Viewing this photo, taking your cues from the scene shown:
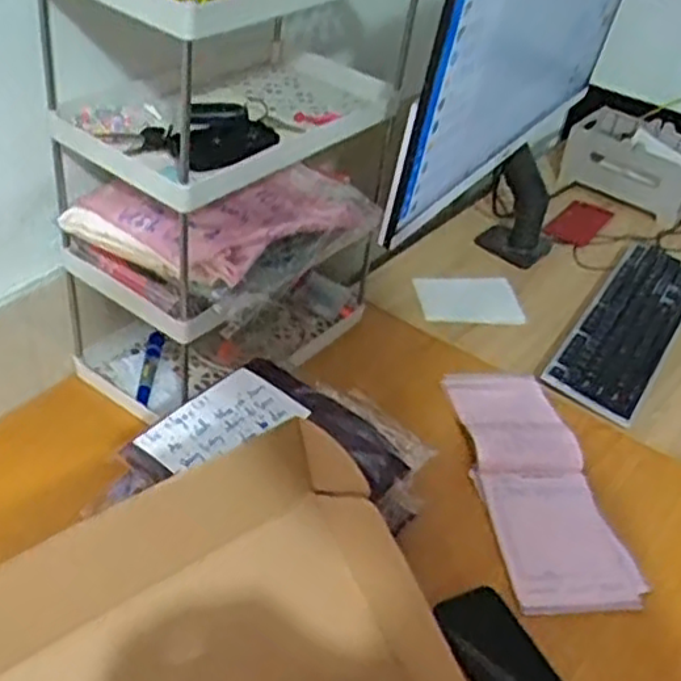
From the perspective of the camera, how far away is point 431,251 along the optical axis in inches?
51.69

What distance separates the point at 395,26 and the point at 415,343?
1.316 ft

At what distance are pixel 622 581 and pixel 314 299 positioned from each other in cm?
52.6

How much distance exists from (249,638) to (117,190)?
0.476 metres

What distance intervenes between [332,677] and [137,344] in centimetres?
53.4

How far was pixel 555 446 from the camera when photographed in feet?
3.183

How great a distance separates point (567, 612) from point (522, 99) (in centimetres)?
70.6

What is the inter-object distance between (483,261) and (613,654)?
667 mm

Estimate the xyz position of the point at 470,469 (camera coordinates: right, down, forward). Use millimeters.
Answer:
(149, 148, 951)

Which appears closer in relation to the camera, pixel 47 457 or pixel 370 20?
pixel 47 457

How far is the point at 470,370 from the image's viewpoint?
42.35 inches

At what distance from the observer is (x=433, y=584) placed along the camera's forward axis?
2.678ft

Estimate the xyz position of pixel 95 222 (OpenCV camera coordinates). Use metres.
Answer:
(-0.246, -0.118, 0.816)

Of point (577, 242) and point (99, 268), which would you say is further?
point (577, 242)

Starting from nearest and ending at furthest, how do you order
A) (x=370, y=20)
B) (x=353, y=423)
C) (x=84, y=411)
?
(x=353, y=423), (x=84, y=411), (x=370, y=20)

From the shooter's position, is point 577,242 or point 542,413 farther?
point 577,242

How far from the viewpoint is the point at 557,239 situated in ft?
4.554

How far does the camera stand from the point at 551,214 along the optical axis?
4.691ft

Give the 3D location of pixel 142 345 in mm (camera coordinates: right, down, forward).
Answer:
(-247, 7, 1016)

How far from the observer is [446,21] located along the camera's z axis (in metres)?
0.752

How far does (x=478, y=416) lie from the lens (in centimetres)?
98.7

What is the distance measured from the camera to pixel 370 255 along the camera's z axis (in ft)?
3.460

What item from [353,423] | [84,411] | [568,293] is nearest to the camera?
[353,423]
